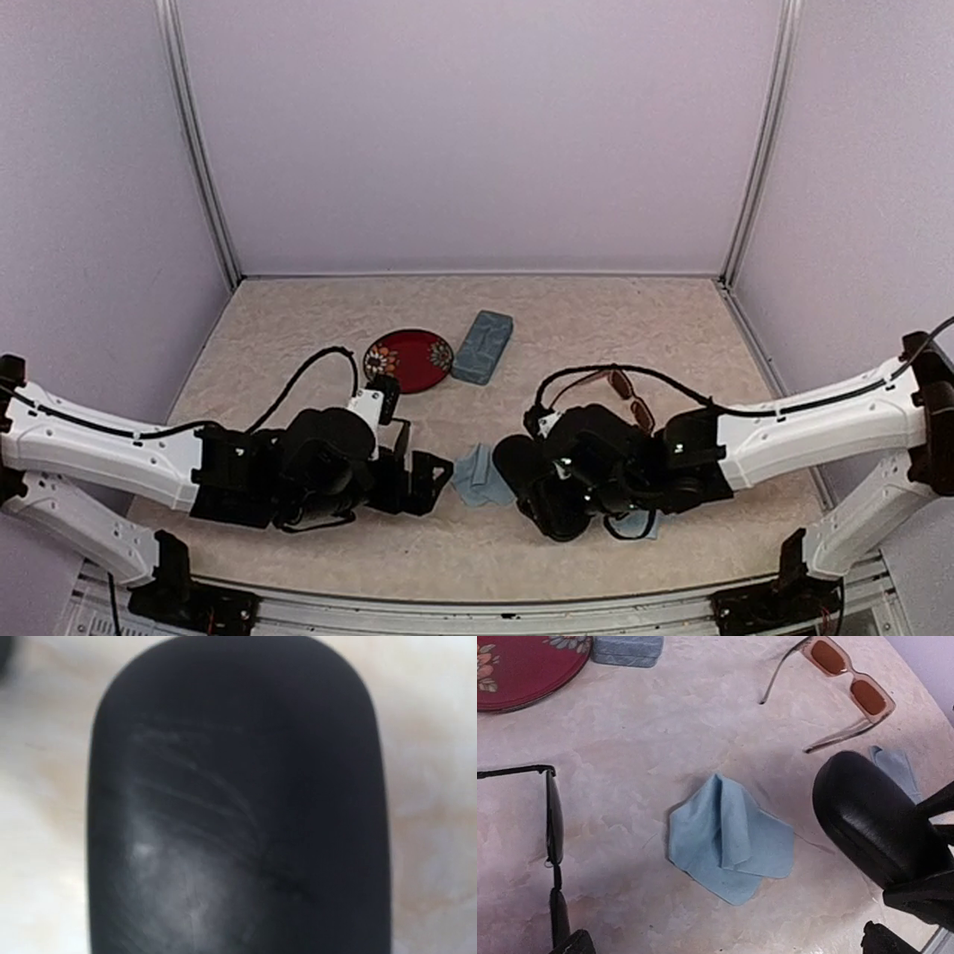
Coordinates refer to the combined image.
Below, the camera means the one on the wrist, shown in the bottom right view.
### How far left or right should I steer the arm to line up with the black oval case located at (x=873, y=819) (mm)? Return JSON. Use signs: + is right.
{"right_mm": 84}

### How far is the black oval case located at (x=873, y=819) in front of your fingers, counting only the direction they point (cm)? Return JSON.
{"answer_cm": 8.1}

